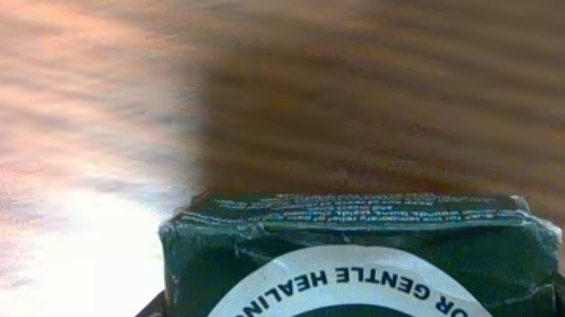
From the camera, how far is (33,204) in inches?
4.21

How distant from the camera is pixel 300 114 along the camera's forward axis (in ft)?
0.338

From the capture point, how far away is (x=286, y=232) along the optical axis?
0.245ft

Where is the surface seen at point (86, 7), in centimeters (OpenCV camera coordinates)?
(-3.7, -2.9, 10.1)

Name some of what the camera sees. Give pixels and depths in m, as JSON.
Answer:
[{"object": "Zam-Buk box", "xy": [355, 272], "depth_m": 0.073}]

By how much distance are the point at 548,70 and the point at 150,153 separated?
8.3cm

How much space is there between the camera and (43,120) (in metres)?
0.104

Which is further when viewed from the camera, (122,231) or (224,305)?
(122,231)

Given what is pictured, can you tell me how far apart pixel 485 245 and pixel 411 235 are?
0.036 ft

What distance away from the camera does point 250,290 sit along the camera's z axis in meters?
0.074

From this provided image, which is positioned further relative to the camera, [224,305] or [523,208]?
[523,208]

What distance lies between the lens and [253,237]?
7.5 cm

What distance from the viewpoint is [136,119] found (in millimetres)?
104

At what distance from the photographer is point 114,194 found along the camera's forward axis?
106 millimetres

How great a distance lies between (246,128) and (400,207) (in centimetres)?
3.9

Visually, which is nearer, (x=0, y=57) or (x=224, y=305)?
(x=224, y=305)

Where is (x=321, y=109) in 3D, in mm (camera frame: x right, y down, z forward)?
(8, -10, 103)

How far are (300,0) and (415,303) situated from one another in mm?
61
